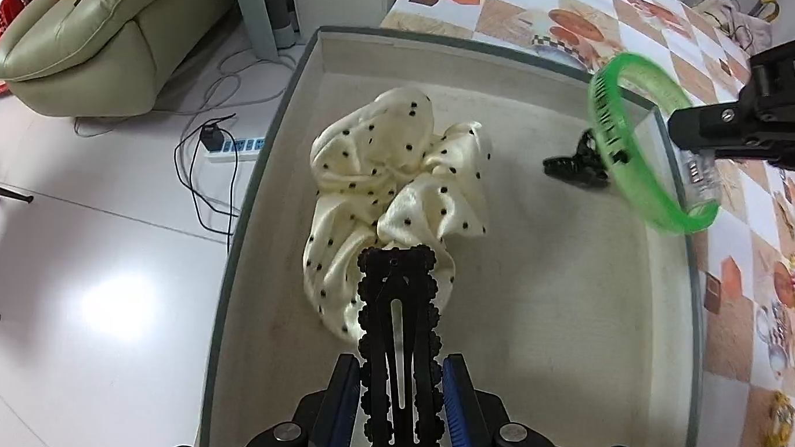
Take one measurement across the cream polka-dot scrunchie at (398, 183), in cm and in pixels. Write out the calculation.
True size ≈ 6.9 cm
Opposite edges: (315, 210), (486, 222)
Size in the image = √((486 - 315)² + (222 - 210)²) = 171 px
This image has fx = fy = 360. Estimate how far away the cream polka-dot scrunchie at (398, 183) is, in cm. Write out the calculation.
Distance = focal length · true size / size in the image = 360 · 6.9 / 171 = 14.5 cm
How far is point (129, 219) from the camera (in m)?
0.747
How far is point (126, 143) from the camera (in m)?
0.804
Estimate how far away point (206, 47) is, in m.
0.898
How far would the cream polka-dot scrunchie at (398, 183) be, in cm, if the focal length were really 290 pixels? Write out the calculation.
Distance = focal length · true size / size in the image = 290 · 6.9 / 171 = 11.7 cm
